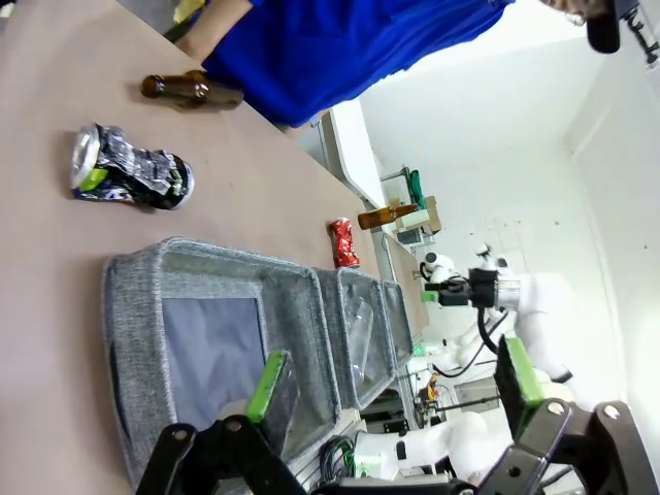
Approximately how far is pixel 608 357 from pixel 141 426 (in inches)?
153.18

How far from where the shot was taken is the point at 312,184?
0.861 metres

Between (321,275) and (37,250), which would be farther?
(321,275)

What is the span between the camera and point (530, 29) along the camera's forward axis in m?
1.874

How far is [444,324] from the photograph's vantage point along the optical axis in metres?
3.270

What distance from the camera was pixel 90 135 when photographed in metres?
0.247

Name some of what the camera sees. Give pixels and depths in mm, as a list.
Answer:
- black can (129,173): 290 mm

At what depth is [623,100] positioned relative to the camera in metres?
2.010

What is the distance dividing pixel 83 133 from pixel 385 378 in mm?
689

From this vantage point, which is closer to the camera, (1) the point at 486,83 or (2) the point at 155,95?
(2) the point at 155,95

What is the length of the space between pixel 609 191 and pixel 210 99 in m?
3.392

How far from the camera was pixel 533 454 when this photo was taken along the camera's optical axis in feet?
0.232

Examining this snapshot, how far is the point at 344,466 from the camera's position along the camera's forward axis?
882mm

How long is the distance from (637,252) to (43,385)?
11.322 ft

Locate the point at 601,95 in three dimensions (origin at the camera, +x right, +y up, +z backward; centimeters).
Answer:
(220.3, 128.5, -227.4)

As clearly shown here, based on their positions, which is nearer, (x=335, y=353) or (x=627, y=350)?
(x=335, y=353)

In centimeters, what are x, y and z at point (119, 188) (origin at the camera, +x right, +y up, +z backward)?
(-19.0, 5.8, -29.4)

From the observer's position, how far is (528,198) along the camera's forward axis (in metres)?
3.342
